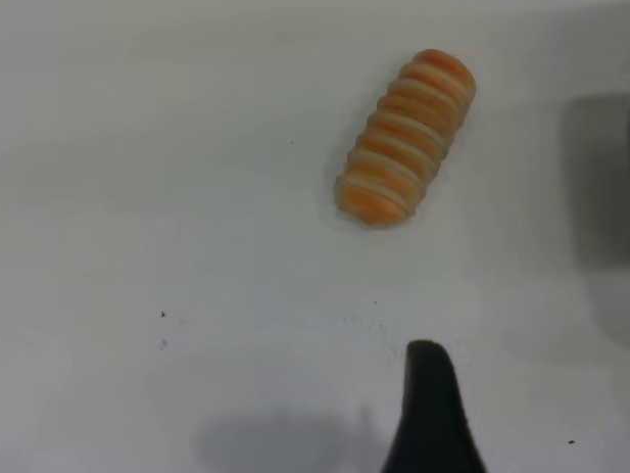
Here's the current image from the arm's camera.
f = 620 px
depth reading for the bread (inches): 17.8
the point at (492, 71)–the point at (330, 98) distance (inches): 5.3
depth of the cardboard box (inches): No cardboard box visible
